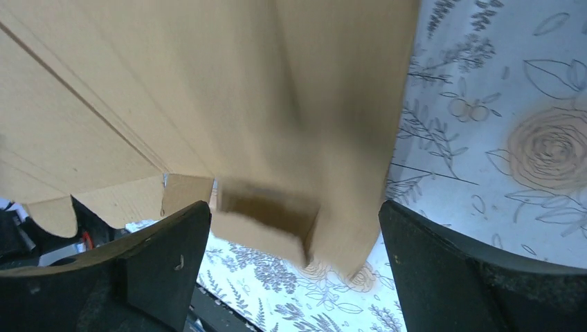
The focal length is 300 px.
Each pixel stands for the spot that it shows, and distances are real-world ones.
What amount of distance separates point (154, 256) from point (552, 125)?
0.18 meters

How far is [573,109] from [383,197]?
102 millimetres

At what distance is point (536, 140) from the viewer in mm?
144

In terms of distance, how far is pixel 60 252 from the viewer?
46.6 centimetres

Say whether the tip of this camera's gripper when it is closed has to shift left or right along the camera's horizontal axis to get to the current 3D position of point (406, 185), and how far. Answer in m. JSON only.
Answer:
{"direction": "right", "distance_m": 0.069}

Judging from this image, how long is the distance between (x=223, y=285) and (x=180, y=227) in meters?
0.23

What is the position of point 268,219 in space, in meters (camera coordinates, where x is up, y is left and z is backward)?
(-0.038, 0.021, -0.226)

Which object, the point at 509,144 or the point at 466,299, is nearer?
the point at 466,299

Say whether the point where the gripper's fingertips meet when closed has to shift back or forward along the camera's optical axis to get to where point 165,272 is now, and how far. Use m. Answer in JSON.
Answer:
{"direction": "back", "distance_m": 0.051}

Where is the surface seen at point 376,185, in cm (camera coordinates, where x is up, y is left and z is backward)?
(-1.0, -5.2, -19.2)

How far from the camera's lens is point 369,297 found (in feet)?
0.71

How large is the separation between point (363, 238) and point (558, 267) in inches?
5.76

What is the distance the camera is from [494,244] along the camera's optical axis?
0.17m

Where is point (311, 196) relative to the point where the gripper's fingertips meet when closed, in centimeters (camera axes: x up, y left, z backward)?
(-0.1, -1.2, -6.4)

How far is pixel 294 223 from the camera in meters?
0.22

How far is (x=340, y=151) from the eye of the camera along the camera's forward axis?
0.19 meters

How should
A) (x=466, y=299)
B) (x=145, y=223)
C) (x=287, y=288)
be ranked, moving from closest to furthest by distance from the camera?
(x=466, y=299)
(x=287, y=288)
(x=145, y=223)

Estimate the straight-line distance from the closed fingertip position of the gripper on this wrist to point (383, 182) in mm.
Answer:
71

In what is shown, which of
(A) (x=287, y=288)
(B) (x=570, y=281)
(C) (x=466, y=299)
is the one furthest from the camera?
(A) (x=287, y=288)

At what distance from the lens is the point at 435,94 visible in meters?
0.16

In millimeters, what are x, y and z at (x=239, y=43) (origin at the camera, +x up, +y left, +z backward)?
(64, 29, -151)

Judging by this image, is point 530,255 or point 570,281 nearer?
point 570,281

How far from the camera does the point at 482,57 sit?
0.15 meters

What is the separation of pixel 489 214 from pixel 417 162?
0.152 feet

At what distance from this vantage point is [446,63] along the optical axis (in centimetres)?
15.8

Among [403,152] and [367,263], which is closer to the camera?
[403,152]

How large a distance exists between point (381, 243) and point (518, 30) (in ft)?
0.46
